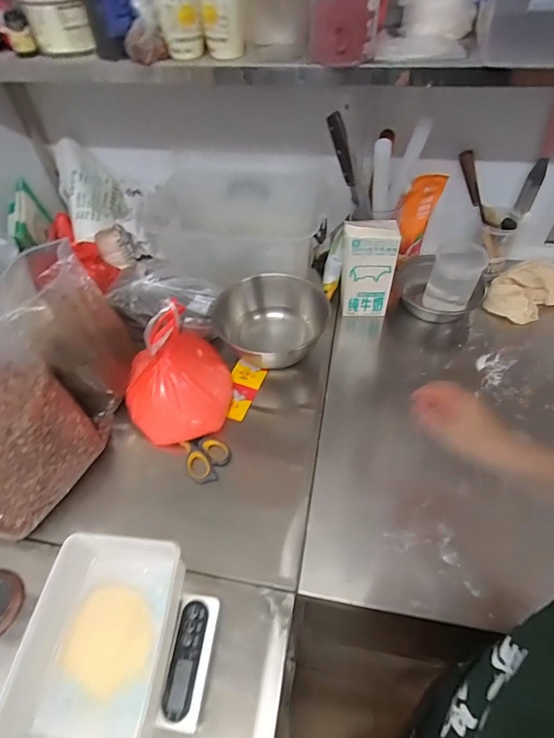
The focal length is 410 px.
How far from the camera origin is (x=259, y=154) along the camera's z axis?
857 millimetres

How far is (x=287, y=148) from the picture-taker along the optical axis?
31.89 inches

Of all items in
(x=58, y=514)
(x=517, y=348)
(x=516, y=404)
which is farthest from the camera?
(x=517, y=348)

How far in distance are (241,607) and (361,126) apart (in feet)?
2.540

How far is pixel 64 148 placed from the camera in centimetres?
92.7

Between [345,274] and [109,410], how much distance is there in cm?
52.5

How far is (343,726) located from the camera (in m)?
1.109

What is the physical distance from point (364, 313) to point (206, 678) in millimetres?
690

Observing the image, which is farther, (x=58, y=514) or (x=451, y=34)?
(x=58, y=514)

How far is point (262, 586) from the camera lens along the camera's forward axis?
0.565m

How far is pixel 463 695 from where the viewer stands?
325 mm

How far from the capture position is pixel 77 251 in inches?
34.93

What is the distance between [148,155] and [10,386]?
2.082 feet

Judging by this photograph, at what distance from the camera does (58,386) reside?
0.631m

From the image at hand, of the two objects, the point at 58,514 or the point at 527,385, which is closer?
the point at 58,514

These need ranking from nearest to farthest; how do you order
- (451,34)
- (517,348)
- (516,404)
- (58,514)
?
(451,34), (58,514), (516,404), (517,348)

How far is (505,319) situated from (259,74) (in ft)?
2.149

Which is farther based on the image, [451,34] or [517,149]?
[517,149]

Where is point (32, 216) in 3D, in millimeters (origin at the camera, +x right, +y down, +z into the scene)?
(-512, -321, 864)

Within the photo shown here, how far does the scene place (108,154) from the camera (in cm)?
96.3

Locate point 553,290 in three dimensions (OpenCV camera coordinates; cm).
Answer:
(58.3, -16.7, 87.0)

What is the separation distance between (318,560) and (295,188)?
75.5 cm

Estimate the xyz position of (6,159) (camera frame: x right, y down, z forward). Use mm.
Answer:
(-596, -462, 907)
